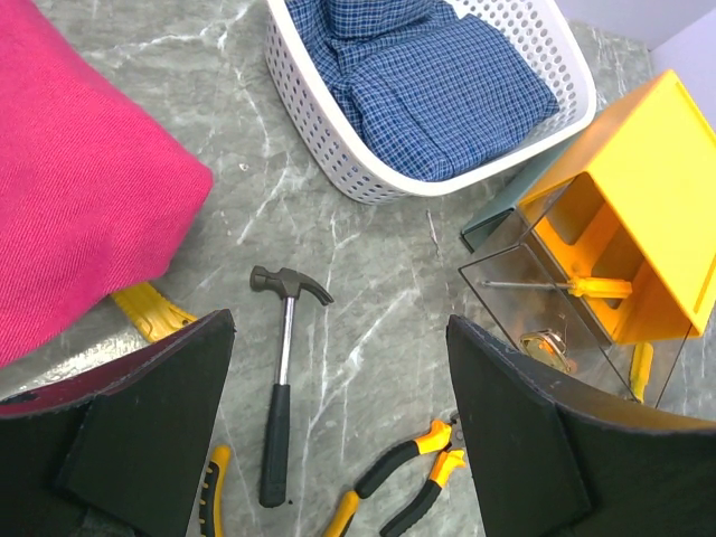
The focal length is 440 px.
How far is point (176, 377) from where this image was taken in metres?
0.104

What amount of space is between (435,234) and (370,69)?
0.164 m

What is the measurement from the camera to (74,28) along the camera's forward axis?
1.056 feet

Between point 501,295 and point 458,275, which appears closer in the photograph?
point 501,295

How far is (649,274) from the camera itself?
43.4 cm

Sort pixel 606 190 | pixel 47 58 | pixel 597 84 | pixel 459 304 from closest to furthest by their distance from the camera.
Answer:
pixel 47 58 → pixel 606 190 → pixel 459 304 → pixel 597 84

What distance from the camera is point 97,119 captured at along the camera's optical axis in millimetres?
240

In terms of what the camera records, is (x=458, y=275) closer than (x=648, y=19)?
Yes

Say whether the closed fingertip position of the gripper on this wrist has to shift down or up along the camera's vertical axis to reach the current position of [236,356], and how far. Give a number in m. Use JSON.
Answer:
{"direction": "down", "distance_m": 0.044}

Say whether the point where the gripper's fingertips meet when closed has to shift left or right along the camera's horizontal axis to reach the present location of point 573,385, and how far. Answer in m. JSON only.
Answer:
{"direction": "right", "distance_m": 0.050}

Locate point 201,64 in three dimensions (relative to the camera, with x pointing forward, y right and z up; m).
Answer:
(0.362, -0.129, 0.173)

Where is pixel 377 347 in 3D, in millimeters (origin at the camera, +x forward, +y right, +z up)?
(371, 18, -64)

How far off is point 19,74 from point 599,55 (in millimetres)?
768

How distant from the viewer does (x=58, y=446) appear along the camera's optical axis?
2.51 inches

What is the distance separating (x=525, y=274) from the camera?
0.297m

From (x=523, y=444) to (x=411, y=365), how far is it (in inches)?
11.92

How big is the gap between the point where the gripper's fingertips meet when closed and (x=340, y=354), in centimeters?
21.0

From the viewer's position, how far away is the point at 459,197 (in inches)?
18.13

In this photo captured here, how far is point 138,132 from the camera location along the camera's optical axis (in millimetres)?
251

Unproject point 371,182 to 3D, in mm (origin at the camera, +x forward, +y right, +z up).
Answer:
(345, 12, 69)

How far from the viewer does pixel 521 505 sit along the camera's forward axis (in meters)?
0.084

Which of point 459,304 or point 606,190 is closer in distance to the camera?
point 606,190

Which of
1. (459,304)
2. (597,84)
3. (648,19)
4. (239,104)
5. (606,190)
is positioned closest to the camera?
(606,190)

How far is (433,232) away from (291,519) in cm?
27.7

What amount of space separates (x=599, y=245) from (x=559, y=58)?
0.228 m

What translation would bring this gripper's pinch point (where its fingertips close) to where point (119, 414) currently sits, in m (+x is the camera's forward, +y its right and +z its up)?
(-0.070, -0.038, -0.009)

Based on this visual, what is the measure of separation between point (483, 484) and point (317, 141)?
0.988 ft
